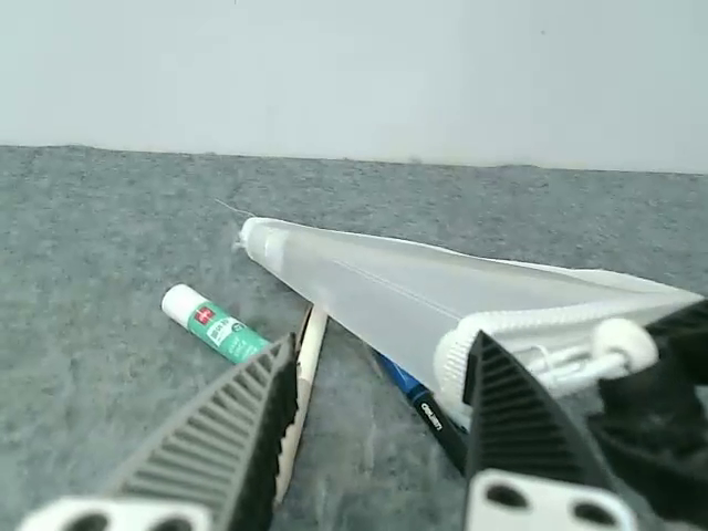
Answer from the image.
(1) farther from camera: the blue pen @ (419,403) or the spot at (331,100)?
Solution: spot at (331,100)
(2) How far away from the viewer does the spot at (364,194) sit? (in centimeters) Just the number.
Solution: 34.8
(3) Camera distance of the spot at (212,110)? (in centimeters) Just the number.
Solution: 40.7
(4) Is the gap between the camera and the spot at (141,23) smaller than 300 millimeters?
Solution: no
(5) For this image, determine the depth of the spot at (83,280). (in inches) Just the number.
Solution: 10.5
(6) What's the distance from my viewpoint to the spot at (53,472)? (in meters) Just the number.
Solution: 0.194
